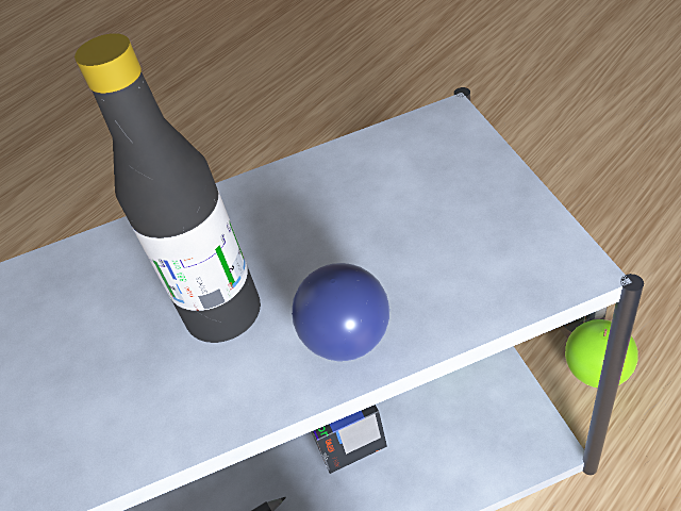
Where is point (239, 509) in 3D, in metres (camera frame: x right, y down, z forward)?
(-0.104, 0.262, 0.745)

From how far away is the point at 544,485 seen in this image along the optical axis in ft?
2.37

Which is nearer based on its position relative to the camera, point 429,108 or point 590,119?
point 429,108

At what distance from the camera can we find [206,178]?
0.45 meters

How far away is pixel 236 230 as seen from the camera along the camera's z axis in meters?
0.61

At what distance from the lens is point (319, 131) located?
116.1 centimetres

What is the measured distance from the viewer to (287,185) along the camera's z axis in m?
0.64

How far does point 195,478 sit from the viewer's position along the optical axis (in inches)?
18.94

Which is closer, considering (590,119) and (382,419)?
(382,419)

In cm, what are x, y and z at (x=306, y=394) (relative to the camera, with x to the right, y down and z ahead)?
(-2.3, 9.5, 49.3)

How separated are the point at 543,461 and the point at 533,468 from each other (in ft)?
0.04

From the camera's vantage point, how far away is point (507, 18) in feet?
4.23

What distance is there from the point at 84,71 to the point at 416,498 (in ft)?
1.73

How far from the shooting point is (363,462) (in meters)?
0.76

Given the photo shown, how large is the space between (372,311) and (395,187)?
0.17 meters

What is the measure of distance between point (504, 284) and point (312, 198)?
7.30 inches

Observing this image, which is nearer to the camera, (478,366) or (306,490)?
(306,490)
